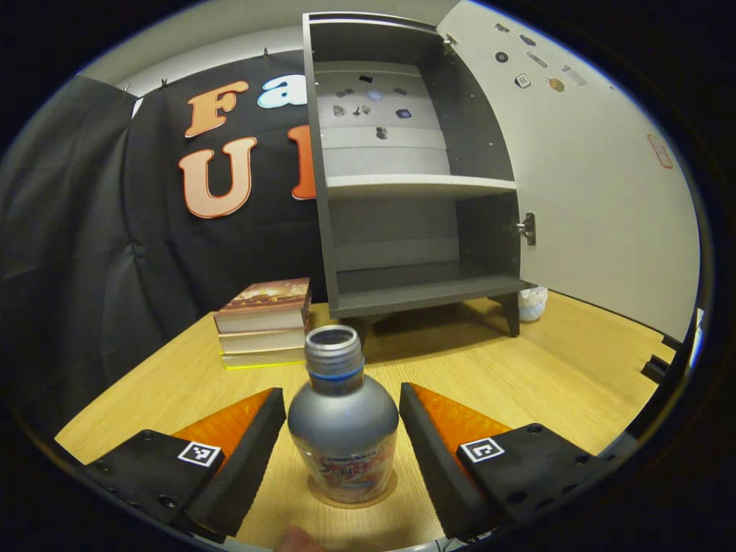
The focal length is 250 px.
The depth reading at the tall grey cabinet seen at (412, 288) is 437 mm.
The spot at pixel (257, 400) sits 116 mm from the camera.
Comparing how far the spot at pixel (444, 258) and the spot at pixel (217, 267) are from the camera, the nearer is the spot at pixel (444, 258).
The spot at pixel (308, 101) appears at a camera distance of 291 mm.
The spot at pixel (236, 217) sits 752 mm from the camera.
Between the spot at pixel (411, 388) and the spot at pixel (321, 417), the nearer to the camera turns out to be the spot at pixel (321, 417).
